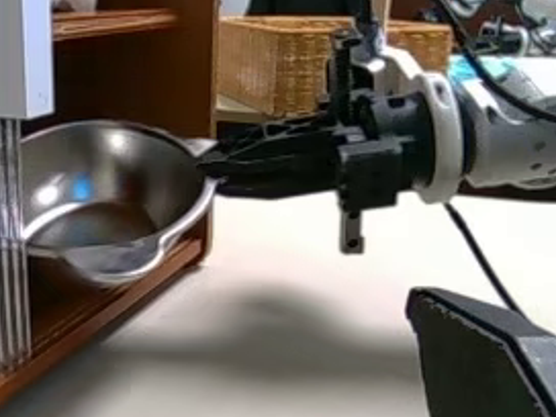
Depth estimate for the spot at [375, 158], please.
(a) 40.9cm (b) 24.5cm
a
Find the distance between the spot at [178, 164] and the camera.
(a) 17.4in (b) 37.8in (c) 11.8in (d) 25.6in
a
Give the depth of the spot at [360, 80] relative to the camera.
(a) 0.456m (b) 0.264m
a
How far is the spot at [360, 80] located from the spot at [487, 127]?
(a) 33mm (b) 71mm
b
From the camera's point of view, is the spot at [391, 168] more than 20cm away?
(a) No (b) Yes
b
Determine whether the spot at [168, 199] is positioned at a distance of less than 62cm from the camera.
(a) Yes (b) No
a
